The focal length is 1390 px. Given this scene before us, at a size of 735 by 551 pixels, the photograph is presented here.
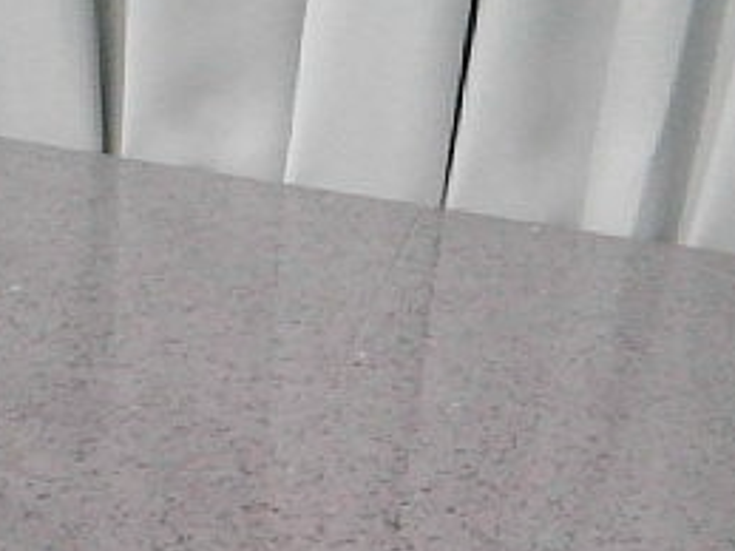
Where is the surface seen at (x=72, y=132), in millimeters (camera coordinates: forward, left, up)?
(808, 171, 83)

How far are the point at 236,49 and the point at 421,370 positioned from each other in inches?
10.46

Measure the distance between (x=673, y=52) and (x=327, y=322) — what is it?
235 millimetres

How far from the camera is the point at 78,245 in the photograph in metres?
0.674

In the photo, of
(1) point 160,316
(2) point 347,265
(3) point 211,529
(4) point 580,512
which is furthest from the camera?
(2) point 347,265

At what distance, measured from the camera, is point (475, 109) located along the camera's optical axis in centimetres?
75.3

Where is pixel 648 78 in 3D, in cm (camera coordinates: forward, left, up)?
(73.2, -13.9, 9.7)

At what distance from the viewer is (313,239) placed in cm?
71.5

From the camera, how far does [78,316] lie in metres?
0.601

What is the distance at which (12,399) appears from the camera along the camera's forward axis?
527 millimetres

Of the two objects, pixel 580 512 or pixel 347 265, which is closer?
pixel 580 512

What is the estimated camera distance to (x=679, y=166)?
759 millimetres

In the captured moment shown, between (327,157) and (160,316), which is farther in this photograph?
(327,157)

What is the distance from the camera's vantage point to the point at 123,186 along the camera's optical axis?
0.760 m

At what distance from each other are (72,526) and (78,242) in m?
0.252

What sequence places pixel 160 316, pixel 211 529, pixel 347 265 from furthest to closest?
1. pixel 347 265
2. pixel 160 316
3. pixel 211 529

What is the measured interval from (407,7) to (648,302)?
7.75 inches

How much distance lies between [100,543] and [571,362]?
0.813 ft

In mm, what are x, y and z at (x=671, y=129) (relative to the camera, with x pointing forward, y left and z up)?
(744, -153, 73)

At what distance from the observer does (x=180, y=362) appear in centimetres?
57.1

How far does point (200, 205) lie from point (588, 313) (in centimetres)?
21.3

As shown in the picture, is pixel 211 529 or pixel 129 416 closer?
pixel 211 529

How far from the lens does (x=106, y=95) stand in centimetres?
81.7
